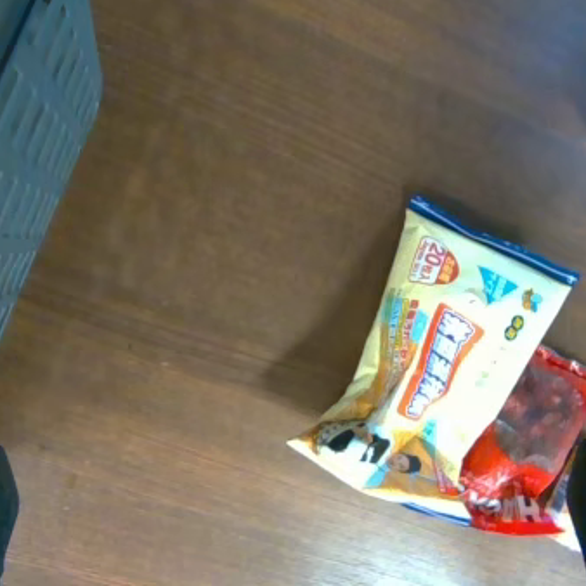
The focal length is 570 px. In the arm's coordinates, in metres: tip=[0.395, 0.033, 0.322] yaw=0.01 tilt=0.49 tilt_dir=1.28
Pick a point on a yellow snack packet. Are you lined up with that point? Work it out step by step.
Yellow snack packet: at (474, 293)
Where the gripper would land: (225, 324)
Offset right in the picture: about 0.179 m
Offset up in the picture: about 0.026 m
Picture right, in the arm's axes = (cos(yaw), sin(yaw)) = (cos(0.01), sin(0.01)) = (1.000, 0.010)
Picture up, in the arm's axes = (-sin(yaw), cos(yaw)) = (-0.010, 1.000)
Move = offset right * picture right + offset up * picture up = 0.179 * (1.000, 0.010) + 0.026 * (-0.010, 1.000) = (0.179, 0.028) m
New position = tip + move = (0.395, 0.033) + (0.179, 0.028) = (0.574, 0.061) m
Distance to move = sqrt(0.179^2 + 0.028^2) = 0.181 m
Lined up (within 0.02 m)? 0.181 >= 0.02, so no
